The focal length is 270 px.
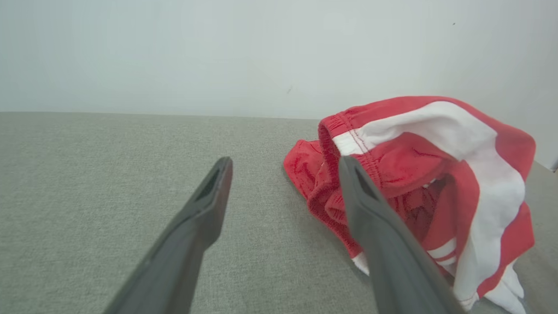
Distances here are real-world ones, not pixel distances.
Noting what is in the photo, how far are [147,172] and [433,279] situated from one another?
29.8 centimetres

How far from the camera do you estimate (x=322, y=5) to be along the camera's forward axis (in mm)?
550

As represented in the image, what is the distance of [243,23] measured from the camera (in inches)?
21.04

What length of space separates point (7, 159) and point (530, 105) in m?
1.277

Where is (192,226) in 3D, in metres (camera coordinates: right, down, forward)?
(-0.025, 0.020, 0.078)

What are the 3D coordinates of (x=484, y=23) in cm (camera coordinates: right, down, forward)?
(52.0, -33.9, 64.8)

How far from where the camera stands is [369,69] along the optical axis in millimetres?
650

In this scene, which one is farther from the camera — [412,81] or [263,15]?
[412,81]

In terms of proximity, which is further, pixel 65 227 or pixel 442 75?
pixel 442 75

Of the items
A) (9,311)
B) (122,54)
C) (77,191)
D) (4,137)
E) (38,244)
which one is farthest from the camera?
(122,54)

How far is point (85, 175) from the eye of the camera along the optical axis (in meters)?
0.278

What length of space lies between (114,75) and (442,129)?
0.586m

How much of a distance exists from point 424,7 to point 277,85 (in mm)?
381

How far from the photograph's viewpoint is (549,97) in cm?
83.9

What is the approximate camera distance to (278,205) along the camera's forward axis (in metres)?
0.281

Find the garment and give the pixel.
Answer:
[424, 179]

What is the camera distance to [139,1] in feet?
1.559

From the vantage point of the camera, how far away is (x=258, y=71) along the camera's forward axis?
59.5 centimetres
